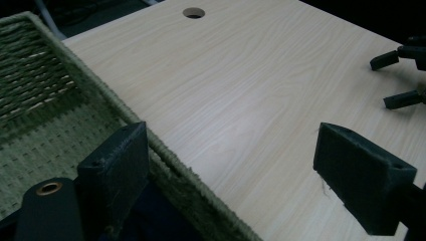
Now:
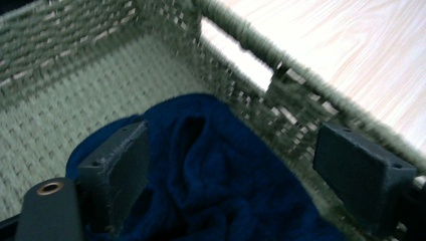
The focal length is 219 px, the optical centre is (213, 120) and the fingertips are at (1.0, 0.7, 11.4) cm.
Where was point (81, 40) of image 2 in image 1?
[12, 112]
